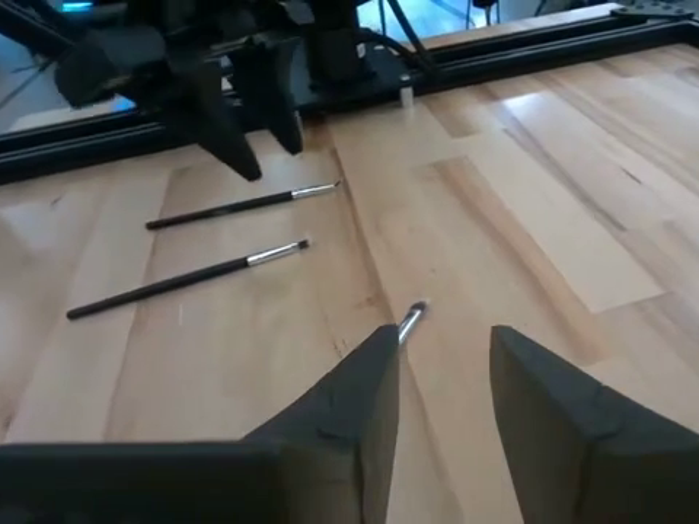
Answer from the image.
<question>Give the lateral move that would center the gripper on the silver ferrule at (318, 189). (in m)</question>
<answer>From here, 0.074 m to the left.</answer>
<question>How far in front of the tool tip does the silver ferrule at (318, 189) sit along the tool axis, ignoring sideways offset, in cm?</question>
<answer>About 24.6 cm, forward only.</answer>
